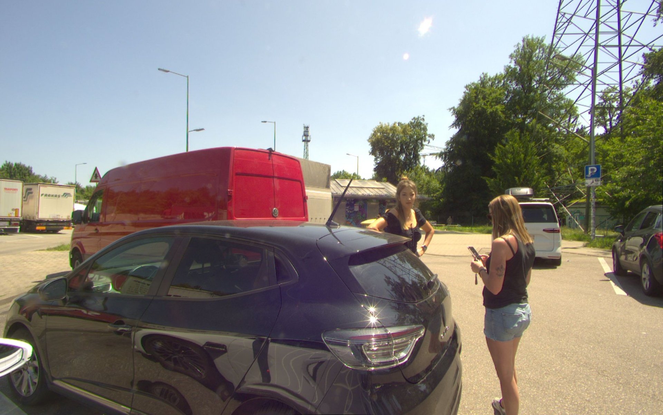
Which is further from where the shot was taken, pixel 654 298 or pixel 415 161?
pixel 415 161

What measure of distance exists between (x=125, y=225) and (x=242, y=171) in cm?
315

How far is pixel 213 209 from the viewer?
5045 millimetres

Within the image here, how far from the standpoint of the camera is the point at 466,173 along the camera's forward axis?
48575 mm

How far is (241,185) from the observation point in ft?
16.6

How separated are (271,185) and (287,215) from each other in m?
0.57

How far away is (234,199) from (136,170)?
2.98m

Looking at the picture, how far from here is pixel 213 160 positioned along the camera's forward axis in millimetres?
5176

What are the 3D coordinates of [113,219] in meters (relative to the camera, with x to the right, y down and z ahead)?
(-4.51, 0.10, 6.99)

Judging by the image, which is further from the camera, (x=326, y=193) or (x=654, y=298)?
(x=326, y=193)

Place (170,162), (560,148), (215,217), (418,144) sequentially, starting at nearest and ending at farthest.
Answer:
(215,217) → (170,162) → (560,148) → (418,144)

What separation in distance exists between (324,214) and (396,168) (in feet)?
188

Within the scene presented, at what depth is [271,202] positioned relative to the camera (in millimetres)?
5485

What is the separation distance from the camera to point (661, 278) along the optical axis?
5822 millimetres

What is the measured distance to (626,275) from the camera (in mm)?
8205

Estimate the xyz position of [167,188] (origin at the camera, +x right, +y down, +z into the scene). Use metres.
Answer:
(-2.82, -0.42, 5.82)

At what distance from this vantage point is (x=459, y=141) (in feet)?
166

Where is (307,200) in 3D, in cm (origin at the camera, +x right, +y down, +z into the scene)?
(-45, -24, 626)

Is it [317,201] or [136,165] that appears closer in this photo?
[136,165]

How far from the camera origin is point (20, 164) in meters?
67.2

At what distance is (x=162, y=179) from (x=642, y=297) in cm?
890

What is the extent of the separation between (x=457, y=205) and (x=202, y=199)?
5340 centimetres

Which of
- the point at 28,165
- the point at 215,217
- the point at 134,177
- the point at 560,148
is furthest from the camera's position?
the point at 28,165
